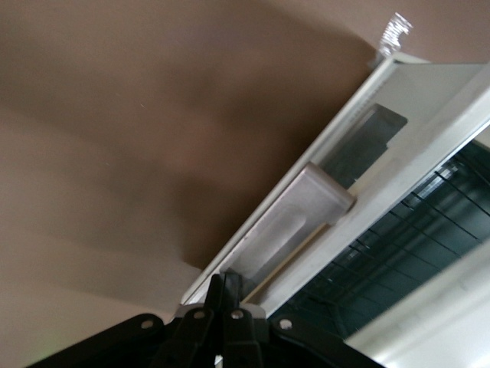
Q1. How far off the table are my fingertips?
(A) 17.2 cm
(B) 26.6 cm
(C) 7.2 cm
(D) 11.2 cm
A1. A

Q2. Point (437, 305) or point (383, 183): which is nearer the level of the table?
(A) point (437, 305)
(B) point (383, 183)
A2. B

